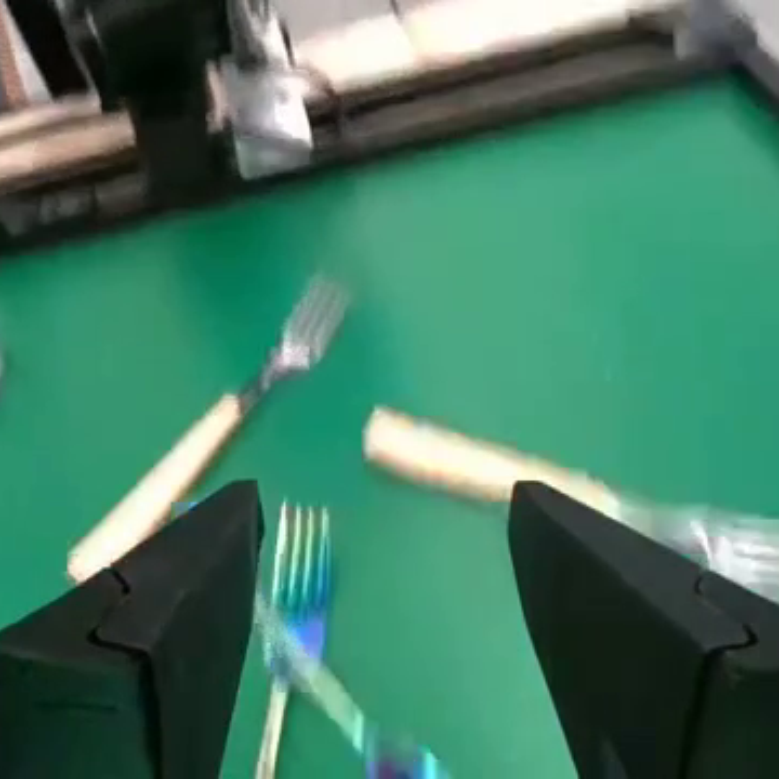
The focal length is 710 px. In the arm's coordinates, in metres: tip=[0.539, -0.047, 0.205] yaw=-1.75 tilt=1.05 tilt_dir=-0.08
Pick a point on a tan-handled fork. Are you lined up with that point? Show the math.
Tan-handled fork: pixel (139, 516)
Spot straight below the gripper: (431, 775)
Gap right in the image ≈ -0.126 m
Gap up in the image ≈ 0.110 m
Image right, in the arm's axes = (cos(yaw), sin(yaw)) = (cos(-1.75), sin(-1.75)) = (-0.178, -0.984)
Image up, in the arm's axes = (-sin(yaw), cos(yaw)) = (0.984, -0.178)
Move = gap right * image right + gap up * image up = -0.126 * (-0.178, -0.984) + 0.110 * (0.984, -0.178) = (0.131, 0.104) m
New position = tip + move = (0.539, -0.047) + (0.131, 0.104) = (0.670, 0.057) m
Length of the move = sqrt(0.131^2 + 0.104^2) = 0.167 m
Lined up (within 0.02 m)? 0.167 >= 0.02, so no
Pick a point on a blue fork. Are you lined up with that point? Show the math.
Blue fork: pixel (301, 570)
Spot straight below the gripper: (431, 775)
Gap right in the image ≈ -0.049 m
Gap up in the image ≈ 0.083 m
Image right, in the arm's axes = (cos(yaw), sin(yaw)) = (cos(-1.75), sin(-1.75)) = (-0.178, -0.984)
Image up, in the arm's axes = (-sin(yaw), cos(yaw)) = (0.984, -0.178)
Move = gap right * image right + gap up * image up = -0.049 * (-0.178, -0.984) + 0.083 * (0.984, -0.178) = (0.090, 0.033) m
New position = tip + move = (0.539, -0.047) + (0.090, 0.033) = (0.629, -0.014) m
Length of the move = sqrt(0.090^2 + 0.033^2) = 0.096 m
Lined up (within 0.02 m)? 0.096 >= 0.02, so no
